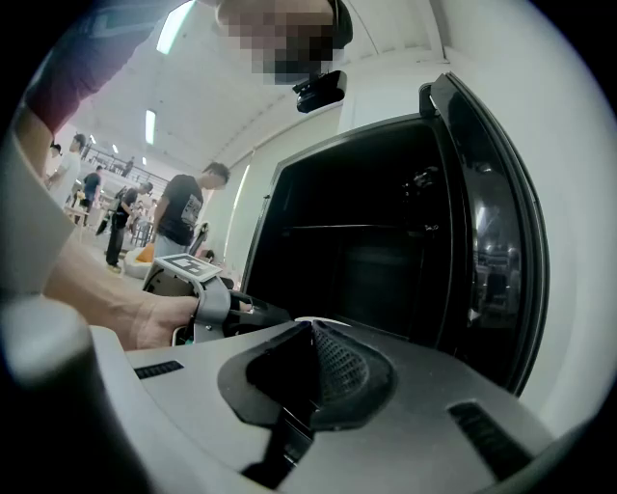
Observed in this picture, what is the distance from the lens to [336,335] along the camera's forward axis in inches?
3.43

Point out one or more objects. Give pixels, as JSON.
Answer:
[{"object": "fridge door", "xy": [492, 241]}]

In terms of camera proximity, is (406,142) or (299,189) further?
(299,189)

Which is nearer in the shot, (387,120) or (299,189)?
(387,120)

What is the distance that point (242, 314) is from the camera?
15.5 cm

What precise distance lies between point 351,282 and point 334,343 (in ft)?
1.54

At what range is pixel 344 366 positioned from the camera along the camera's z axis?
7.2 centimetres

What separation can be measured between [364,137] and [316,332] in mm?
311

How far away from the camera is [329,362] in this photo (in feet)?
0.28

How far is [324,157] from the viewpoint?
29.4 cm

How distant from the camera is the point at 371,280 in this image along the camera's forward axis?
483 millimetres

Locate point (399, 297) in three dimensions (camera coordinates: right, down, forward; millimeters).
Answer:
(286, 161, 412)

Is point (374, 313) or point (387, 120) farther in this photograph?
point (374, 313)

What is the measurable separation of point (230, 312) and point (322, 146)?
35.0cm

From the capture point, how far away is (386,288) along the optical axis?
44.7cm

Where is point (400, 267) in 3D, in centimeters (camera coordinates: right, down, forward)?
(29.6, 6.7, 43.2)

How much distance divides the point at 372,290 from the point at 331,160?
42.3cm

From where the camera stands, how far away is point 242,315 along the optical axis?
154 mm
